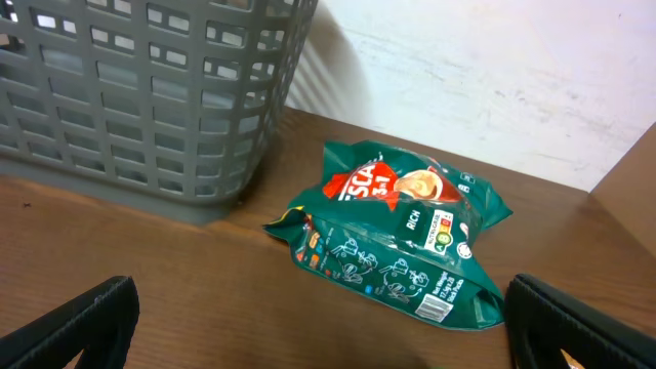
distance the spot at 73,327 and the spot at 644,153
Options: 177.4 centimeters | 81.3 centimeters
81.3 centimeters

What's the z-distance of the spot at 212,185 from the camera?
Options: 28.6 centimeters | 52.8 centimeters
28.6 centimeters

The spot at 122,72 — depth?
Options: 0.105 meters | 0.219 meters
0.219 meters

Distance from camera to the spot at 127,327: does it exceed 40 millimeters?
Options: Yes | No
Yes

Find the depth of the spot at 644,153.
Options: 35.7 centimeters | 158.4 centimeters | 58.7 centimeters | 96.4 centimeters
58.7 centimeters

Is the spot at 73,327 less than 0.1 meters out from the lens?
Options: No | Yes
Yes

